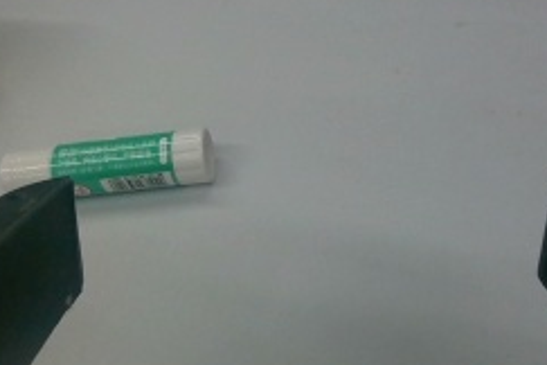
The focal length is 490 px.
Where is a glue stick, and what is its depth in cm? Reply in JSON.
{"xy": [163, 158], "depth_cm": 21.4}
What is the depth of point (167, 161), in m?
0.214
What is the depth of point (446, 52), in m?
0.260
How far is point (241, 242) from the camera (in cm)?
20.8
